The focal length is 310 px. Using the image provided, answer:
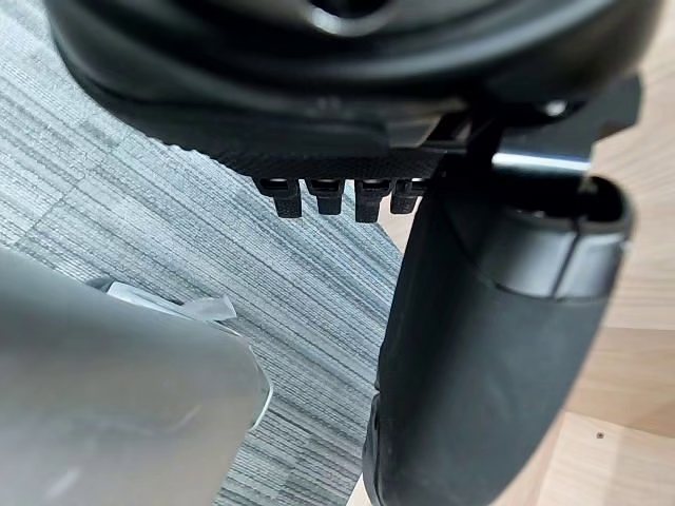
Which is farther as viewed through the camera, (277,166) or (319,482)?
(319,482)

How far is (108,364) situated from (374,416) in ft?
0.319

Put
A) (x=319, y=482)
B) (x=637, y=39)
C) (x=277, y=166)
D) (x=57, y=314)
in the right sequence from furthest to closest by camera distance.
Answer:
(x=319, y=482), (x=57, y=314), (x=277, y=166), (x=637, y=39)

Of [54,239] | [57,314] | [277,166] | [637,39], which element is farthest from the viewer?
[54,239]

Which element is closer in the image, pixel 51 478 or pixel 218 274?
pixel 51 478

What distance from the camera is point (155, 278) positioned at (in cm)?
43.2

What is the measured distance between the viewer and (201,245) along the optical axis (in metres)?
0.461

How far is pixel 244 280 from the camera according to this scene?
1.586 ft

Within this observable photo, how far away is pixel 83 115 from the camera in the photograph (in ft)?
1.341

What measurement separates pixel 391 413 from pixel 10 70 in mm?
606

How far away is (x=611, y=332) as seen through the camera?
0.378 metres

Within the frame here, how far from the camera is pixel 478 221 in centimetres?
4.3

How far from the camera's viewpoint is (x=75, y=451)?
96 millimetres

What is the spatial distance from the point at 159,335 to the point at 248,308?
363mm

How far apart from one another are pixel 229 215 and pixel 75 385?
408mm

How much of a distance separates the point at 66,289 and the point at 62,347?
0.080ft

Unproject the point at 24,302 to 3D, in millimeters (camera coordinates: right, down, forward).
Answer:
(-107, 11, 101)

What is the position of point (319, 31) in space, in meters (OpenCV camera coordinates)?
(-0.004, -0.029, 0.039)

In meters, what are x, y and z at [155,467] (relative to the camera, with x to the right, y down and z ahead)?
(-0.070, 0.072, 0.112)

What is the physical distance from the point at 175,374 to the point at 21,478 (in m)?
0.050

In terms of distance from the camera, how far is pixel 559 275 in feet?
0.132

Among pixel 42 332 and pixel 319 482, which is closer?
pixel 42 332

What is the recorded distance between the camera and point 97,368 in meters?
0.108
